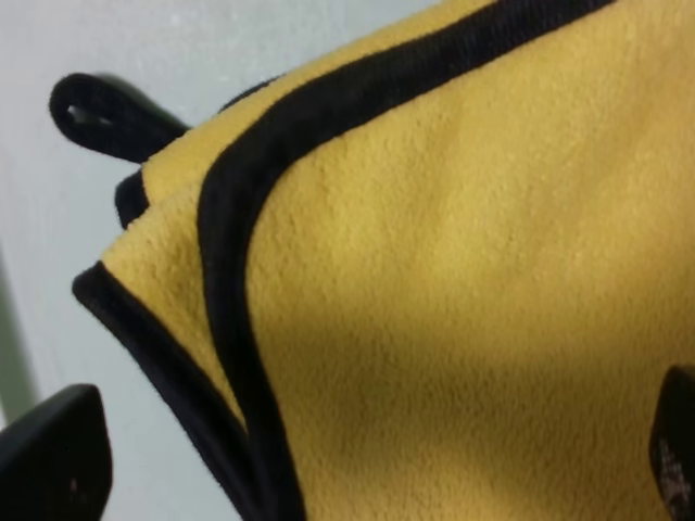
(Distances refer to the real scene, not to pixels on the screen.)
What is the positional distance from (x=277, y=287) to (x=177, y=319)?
0.024m

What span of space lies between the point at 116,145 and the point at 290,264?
0.081 m

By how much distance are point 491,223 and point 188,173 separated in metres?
0.070

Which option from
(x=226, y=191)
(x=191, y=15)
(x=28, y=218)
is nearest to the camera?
(x=226, y=191)

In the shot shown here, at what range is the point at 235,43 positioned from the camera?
0.188m

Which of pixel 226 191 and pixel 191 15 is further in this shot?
pixel 191 15

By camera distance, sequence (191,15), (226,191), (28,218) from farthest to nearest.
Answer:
(28,218) > (191,15) > (226,191)

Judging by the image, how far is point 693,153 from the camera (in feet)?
0.482

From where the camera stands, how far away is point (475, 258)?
0.502 ft

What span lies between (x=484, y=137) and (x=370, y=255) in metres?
0.037

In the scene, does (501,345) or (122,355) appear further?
(122,355)

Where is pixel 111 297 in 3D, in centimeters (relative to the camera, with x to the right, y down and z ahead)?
(-5.4, 0.9, 15.2)

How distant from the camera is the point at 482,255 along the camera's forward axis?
15.3cm

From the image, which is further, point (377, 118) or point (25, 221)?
point (25, 221)

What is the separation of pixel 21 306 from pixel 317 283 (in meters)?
0.125

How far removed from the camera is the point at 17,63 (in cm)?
20.2

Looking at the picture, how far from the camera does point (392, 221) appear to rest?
0.493 ft

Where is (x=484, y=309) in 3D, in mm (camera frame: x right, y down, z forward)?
(32, 12, 154)

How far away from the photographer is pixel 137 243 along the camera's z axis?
5.89 inches

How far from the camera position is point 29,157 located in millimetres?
210

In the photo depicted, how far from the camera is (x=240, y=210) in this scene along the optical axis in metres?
0.147

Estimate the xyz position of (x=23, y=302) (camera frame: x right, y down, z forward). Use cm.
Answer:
(-10.8, 1.5, 22.3)

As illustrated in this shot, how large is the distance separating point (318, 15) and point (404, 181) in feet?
0.206
